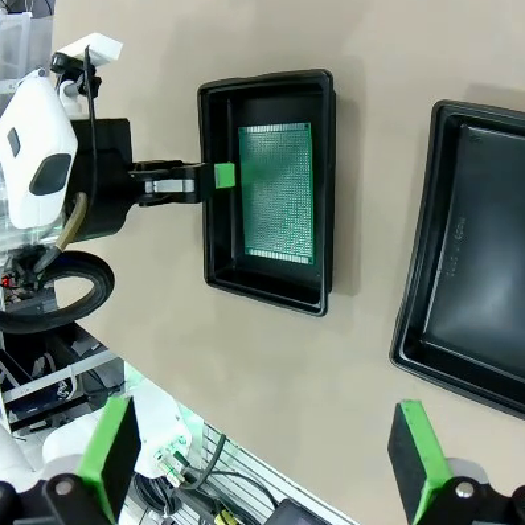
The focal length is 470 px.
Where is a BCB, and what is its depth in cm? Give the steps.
Position in the image: (275, 192)
Edge pixels: (275, 125), (280, 259)
Span in the image = √((280 − 275)² + (259 − 125)²) = 134 px
Physical span ≈ 11.9 cm
Depth = focal length × physical span / span in the image = 470 × 11.9 / 134 = 41.7 cm
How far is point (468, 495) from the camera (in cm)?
8.7
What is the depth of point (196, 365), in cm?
55.2
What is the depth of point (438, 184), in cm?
28.8
